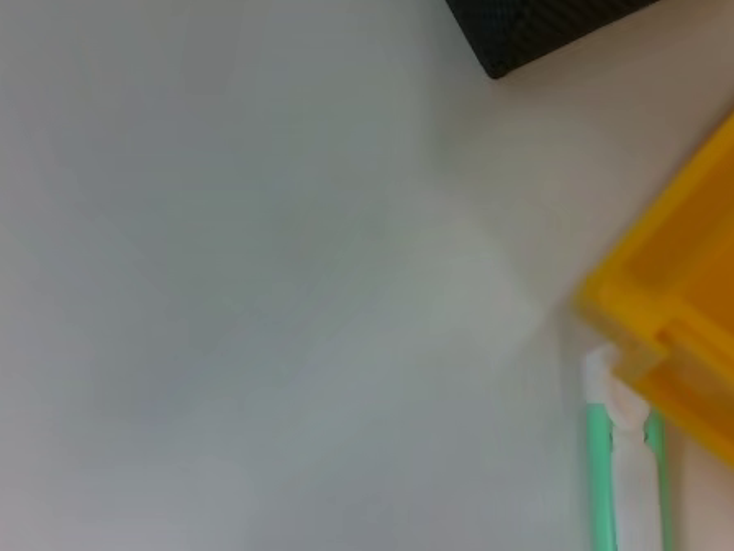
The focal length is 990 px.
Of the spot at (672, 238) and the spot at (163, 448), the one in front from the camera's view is the spot at (672, 238).
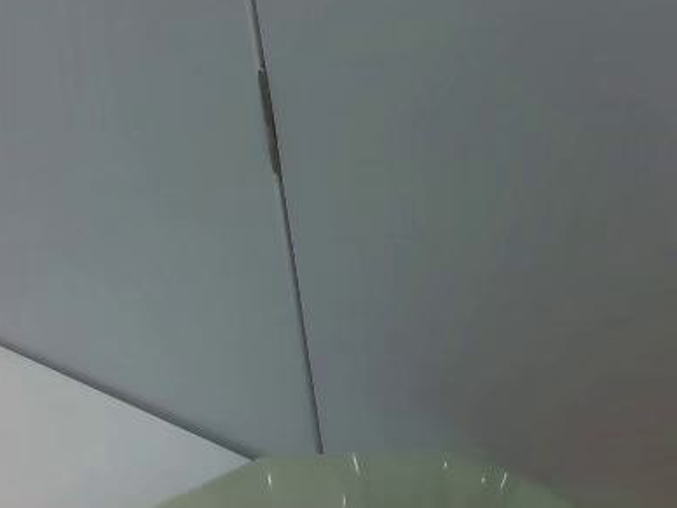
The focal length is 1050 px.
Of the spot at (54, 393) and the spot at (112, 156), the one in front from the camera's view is the spot at (112, 156).
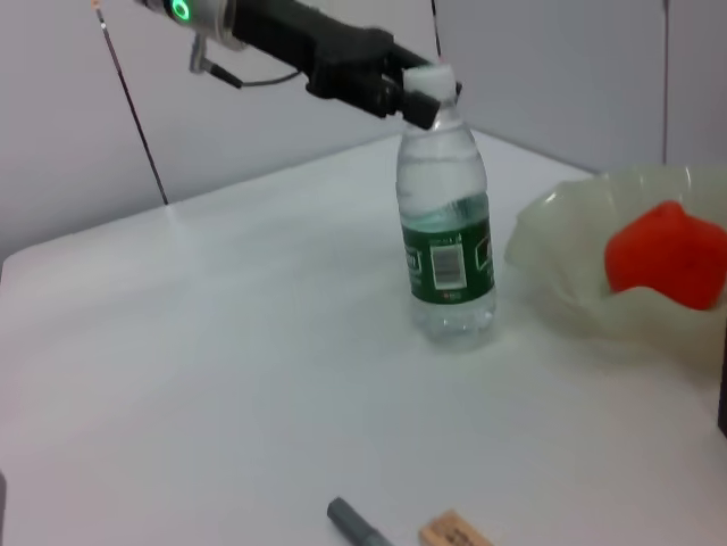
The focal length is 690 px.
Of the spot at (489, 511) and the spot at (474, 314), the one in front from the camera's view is the spot at (489, 511).
